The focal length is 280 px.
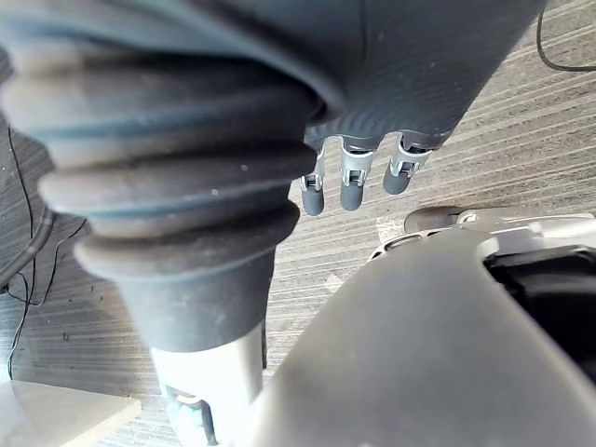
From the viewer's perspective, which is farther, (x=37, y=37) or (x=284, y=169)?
(x=284, y=169)

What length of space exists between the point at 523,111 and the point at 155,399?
1.296m

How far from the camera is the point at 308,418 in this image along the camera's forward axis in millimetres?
65

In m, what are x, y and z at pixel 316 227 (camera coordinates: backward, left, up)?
(-0.667, -0.059, 0.013)

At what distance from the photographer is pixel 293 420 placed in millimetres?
64

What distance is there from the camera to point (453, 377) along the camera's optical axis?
0.229ft

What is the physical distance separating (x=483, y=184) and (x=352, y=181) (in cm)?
44.5

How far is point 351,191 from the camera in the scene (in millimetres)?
241

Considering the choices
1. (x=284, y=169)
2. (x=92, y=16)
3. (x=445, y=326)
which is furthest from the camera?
(x=445, y=326)

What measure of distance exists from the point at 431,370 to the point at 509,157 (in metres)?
0.598

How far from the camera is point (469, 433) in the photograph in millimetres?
59

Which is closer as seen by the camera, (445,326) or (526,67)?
(445,326)

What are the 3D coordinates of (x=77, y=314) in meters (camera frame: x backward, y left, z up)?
(-1.082, 0.825, -0.315)

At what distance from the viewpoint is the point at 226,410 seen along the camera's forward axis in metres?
0.064

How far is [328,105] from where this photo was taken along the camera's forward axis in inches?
2.65

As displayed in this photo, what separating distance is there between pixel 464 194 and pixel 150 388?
3.696ft

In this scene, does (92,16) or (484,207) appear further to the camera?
(484,207)

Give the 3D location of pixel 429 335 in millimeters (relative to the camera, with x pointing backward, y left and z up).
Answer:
(-83, -41, -30)

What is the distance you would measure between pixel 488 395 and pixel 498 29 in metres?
0.083

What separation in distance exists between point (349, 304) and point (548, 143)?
23.96 inches

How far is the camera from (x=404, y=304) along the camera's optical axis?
9.4cm

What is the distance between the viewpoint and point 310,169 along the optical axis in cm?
6.8

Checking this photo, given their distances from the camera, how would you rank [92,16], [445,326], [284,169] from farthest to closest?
[445,326], [284,169], [92,16]
